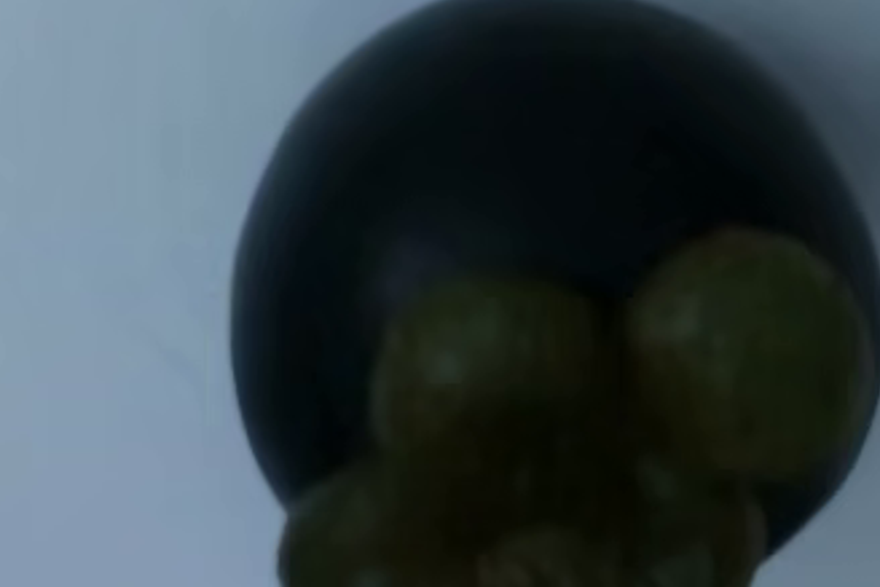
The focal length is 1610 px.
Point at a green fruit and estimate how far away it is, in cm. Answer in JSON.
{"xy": [749, 355], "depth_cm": 12.5}
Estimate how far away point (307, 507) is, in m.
0.135
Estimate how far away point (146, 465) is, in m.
0.199
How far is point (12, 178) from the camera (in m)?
0.194
